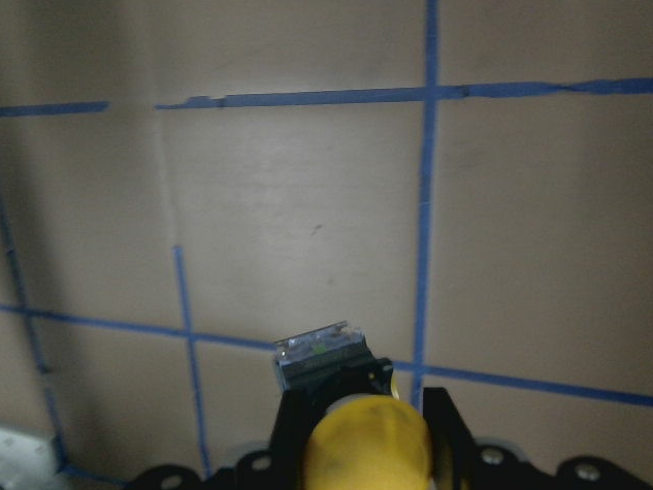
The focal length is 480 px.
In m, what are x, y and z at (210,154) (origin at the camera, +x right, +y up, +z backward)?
(-0.106, 0.083, -0.440)

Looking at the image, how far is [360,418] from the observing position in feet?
0.450

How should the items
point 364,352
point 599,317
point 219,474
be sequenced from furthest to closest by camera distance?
point 599,317 → point 364,352 → point 219,474

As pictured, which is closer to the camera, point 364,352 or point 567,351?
point 364,352

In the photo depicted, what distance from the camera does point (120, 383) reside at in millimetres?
591

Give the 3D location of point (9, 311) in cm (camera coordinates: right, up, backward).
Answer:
(-40.7, -8.5, -61.5)

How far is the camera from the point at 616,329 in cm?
37.4

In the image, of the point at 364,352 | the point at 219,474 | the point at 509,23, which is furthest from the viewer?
the point at 509,23

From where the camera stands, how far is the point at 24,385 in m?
0.659

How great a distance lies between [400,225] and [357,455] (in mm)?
287

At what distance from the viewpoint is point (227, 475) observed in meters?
0.117

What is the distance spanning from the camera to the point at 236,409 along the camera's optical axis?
0.541 metres

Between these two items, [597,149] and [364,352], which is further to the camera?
[597,149]

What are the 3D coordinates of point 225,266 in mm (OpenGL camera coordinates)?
(-101, -22, -478)

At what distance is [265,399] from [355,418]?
409mm

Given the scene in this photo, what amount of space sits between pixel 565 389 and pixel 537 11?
0.297m

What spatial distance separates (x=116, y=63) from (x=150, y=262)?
0.198m

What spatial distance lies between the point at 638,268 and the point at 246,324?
0.350 meters

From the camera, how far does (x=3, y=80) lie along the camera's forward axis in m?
0.491

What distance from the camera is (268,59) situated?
0.392 meters

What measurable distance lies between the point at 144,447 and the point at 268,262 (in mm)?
343

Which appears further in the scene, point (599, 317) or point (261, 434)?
point (261, 434)

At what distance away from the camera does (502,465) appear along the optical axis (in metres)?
0.108
